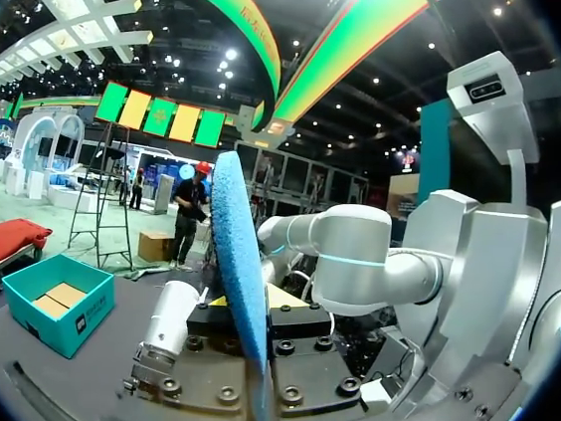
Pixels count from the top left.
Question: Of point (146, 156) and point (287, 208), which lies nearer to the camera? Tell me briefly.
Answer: Point (287, 208), it seems.

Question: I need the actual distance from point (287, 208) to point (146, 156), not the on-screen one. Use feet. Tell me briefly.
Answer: 20.9 ft or so.

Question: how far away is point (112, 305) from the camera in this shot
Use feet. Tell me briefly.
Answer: 1.8 ft or so.

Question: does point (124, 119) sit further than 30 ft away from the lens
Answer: No

